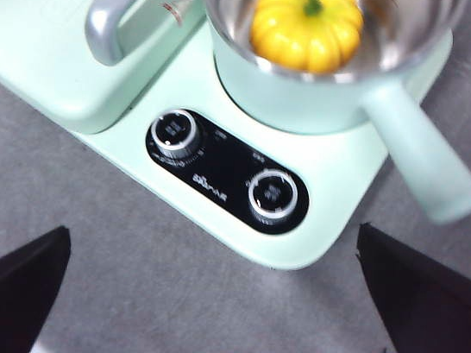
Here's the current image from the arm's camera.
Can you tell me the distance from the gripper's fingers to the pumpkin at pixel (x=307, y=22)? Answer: 18.9 centimeters
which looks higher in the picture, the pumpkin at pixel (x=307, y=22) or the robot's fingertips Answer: the pumpkin at pixel (x=307, y=22)
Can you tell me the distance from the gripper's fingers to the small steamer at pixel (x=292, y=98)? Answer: 14.0 centimeters
